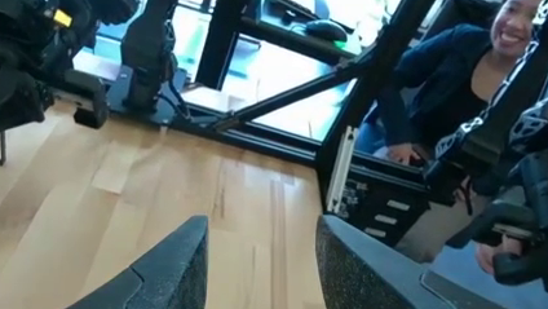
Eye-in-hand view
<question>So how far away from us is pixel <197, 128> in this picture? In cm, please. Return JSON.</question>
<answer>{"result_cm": 77.1}</answer>
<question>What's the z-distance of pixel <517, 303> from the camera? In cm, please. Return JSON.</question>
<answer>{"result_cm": 212.6}</answer>
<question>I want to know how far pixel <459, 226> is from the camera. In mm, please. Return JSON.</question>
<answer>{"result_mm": 1425}</answer>
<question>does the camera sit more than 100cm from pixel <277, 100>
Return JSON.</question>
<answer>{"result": false}</answer>
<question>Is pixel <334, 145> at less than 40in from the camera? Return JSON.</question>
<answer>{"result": true}</answer>
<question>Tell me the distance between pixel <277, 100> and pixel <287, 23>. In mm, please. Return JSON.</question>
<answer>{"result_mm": 553}</answer>
